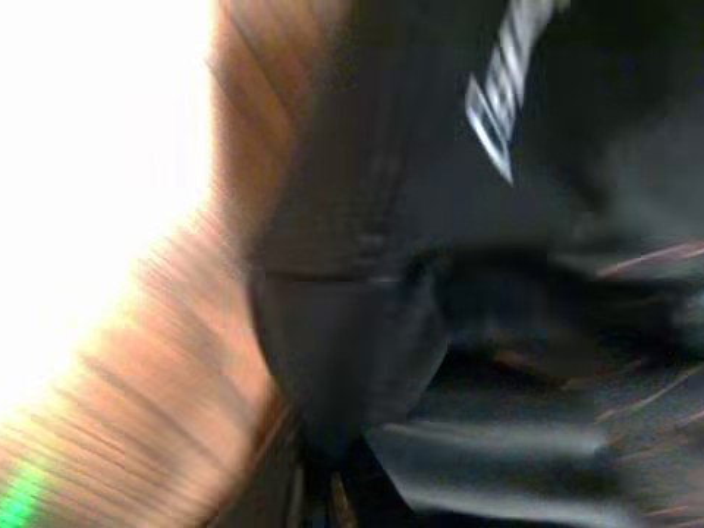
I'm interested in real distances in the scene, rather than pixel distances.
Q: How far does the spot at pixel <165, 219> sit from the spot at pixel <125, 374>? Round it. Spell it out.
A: Five centimetres.
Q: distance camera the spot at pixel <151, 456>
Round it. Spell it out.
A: Sixteen centimetres.
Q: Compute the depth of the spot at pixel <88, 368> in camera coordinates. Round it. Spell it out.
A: Thirteen centimetres.
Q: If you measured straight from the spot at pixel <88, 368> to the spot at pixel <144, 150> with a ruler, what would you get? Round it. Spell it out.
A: Seven centimetres.
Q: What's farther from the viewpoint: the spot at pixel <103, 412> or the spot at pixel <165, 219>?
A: The spot at pixel <103, 412>.
